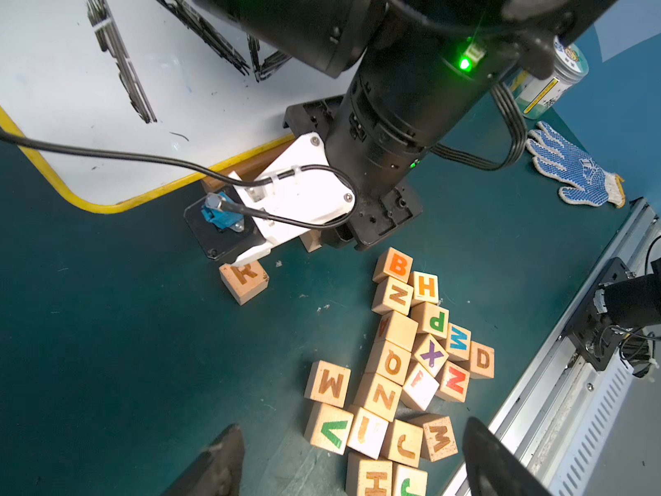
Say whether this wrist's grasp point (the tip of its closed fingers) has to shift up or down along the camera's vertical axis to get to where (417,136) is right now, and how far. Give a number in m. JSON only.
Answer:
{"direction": "up", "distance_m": 0.107}

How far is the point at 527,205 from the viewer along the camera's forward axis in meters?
0.405

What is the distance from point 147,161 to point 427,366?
10.68 inches

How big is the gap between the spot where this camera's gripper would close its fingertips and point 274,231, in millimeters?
106

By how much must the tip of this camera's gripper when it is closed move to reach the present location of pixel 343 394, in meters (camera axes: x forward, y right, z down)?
(0.132, 0.004, 0.058)

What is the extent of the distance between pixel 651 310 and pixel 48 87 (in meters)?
0.590

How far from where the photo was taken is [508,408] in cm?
28.9

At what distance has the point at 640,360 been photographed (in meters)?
0.362

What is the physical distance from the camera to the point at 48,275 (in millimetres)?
229

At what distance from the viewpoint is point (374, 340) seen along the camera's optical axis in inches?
10.64

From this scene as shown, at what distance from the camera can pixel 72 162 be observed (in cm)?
18.2

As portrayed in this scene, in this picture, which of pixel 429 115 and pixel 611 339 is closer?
pixel 429 115

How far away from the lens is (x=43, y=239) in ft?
0.778

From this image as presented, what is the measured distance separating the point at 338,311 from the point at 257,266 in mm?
90

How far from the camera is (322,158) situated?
182mm

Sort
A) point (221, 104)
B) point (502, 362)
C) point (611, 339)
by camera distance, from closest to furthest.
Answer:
1. point (221, 104)
2. point (502, 362)
3. point (611, 339)

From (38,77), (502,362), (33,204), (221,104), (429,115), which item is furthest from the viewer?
(502,362)

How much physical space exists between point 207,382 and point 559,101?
714 millimetres

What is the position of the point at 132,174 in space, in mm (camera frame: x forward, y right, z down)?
(204, -134, -47)

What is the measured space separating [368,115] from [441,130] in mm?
38

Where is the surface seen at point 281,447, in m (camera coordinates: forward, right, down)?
(0.225, -0.039, 0.154)

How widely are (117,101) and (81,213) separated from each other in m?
0.120

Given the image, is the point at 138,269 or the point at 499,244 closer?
the point at 138,269

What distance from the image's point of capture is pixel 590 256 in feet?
1.339

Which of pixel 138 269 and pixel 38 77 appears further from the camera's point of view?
pixel 138 269

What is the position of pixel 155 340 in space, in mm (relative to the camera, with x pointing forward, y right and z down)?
(230, -139, 70)

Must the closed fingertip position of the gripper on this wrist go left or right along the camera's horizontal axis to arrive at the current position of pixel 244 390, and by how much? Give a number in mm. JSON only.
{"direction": "left", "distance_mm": 78}
